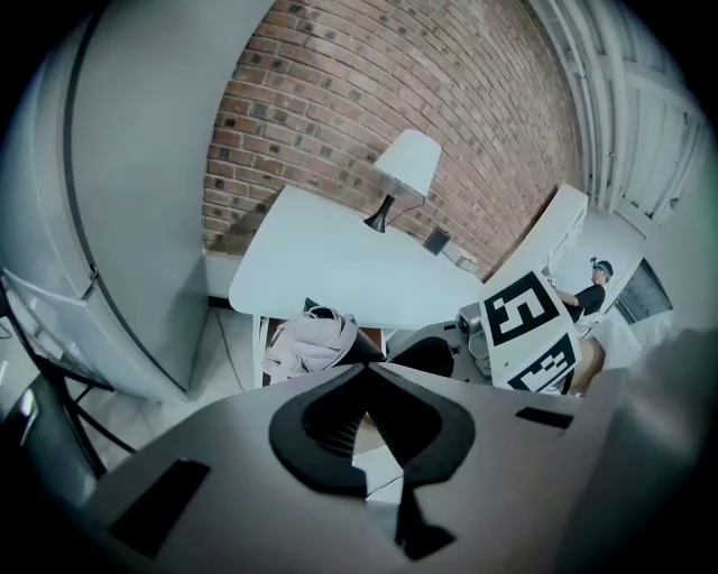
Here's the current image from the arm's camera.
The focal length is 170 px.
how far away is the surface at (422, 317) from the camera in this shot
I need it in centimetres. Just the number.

34.0

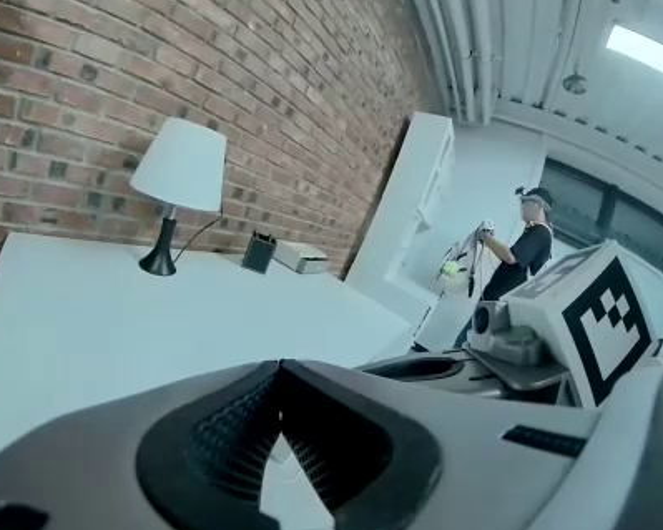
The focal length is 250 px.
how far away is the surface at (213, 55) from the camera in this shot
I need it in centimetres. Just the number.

50.3

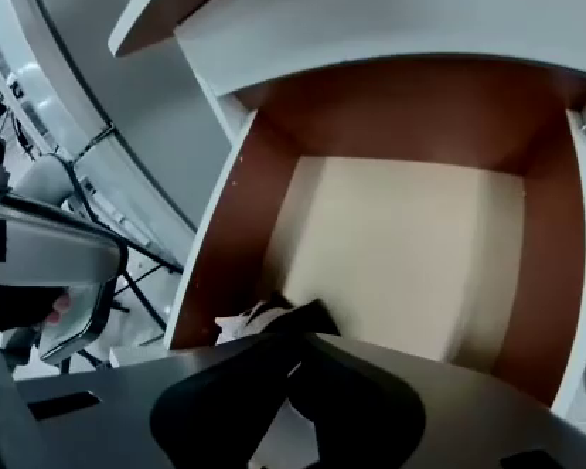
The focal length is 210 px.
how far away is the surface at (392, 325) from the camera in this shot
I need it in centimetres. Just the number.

19.2

